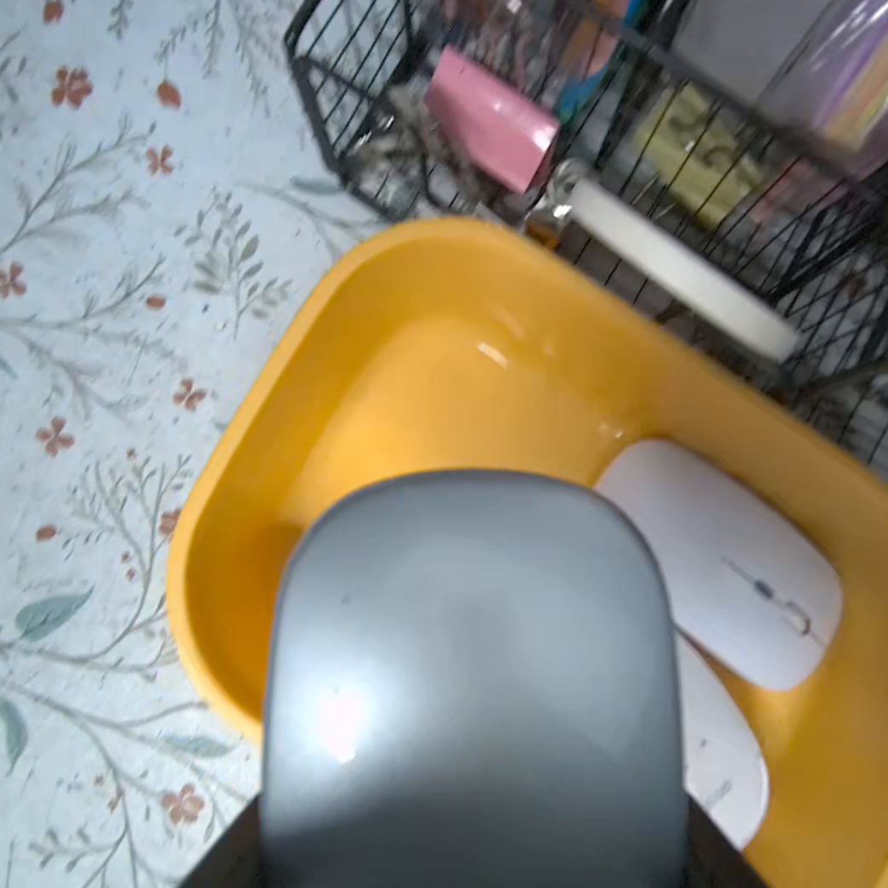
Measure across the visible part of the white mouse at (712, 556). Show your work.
Actual span: about 10.8 cm
Endpoints: (610, 465), (823, 655)
Span in the image = sqrt((823 - 610)^2 + (655 - 465)^2) = 285 px
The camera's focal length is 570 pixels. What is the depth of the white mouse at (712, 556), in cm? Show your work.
Distance = focal length * actual span / span in the image = 570 * 10.8 / 285 = 21.6 cm
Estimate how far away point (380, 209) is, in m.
0.238
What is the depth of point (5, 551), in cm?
22.8
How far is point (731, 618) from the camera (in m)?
0.222
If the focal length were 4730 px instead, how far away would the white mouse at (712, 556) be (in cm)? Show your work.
Distance = focal length * actual span / span in the image = 4730 * 10.8 / 285 = 179.2 cm
